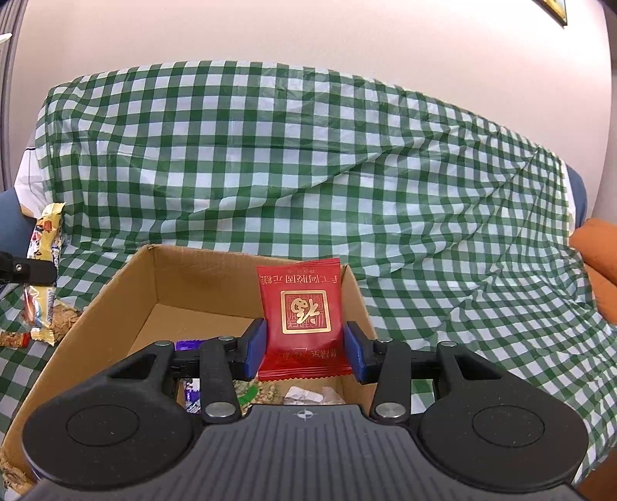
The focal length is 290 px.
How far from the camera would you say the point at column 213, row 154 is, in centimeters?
56
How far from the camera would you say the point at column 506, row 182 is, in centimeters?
69
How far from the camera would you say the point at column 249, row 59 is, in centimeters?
58
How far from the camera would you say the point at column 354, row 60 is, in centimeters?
63
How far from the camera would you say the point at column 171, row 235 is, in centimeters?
57
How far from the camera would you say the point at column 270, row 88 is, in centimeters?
55
